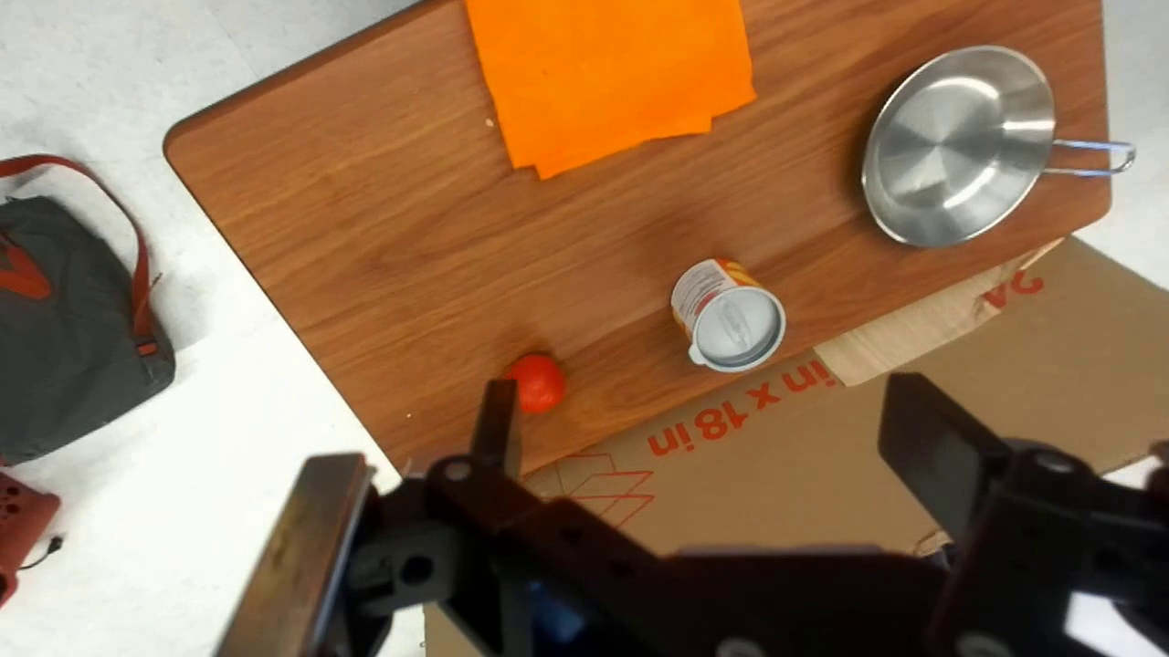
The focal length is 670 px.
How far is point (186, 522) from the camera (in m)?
1.369
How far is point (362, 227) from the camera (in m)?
0.444
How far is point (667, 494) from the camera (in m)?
0.518
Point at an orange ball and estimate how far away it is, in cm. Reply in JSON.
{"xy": [537, 375], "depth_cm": 48.2}
